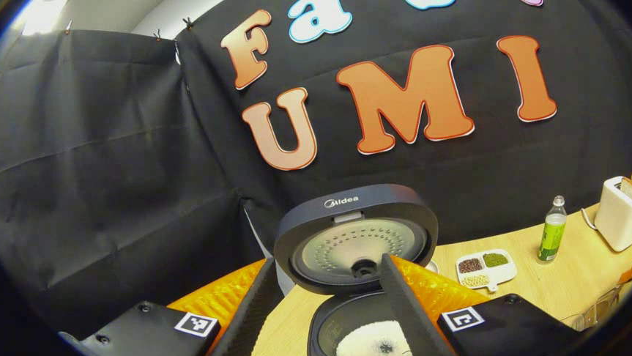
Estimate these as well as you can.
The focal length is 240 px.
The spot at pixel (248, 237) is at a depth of 1.05 m.
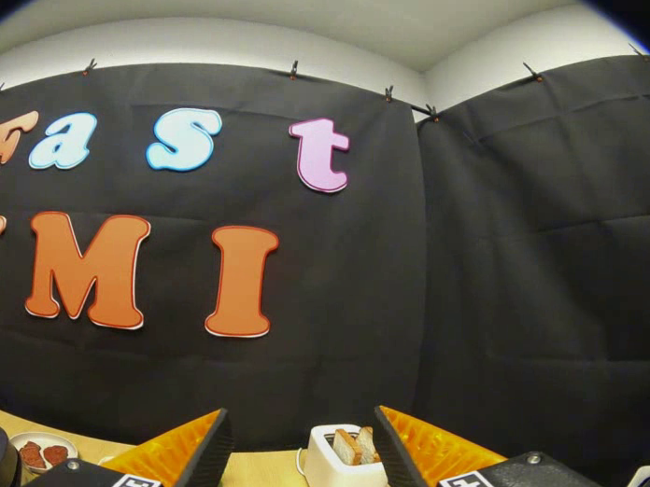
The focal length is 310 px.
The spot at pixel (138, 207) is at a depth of 0.65 m.
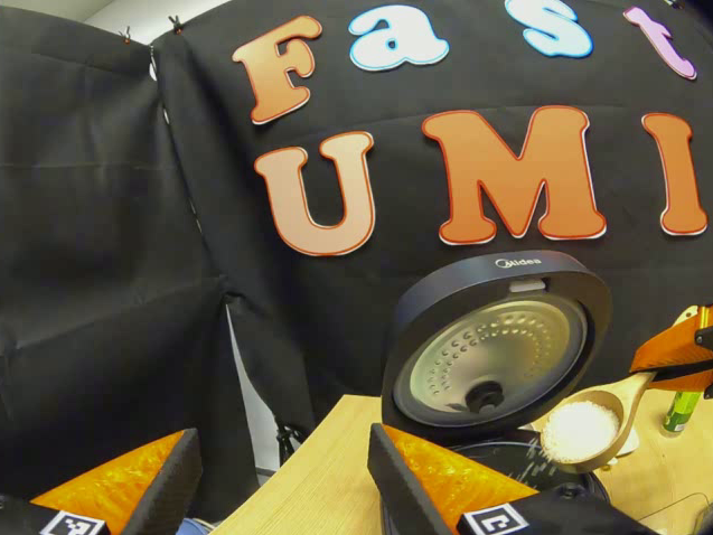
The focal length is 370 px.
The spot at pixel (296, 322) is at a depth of 1.02 m.
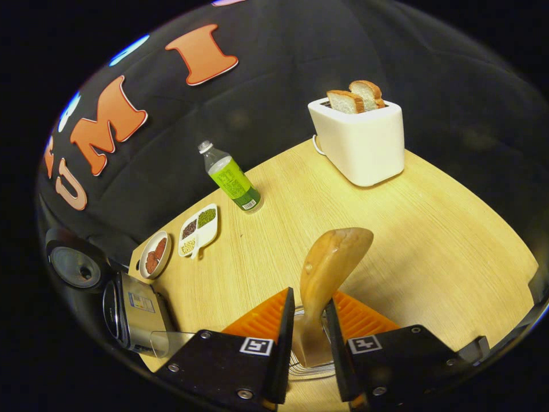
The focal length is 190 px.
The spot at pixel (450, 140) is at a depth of 0.37 m.
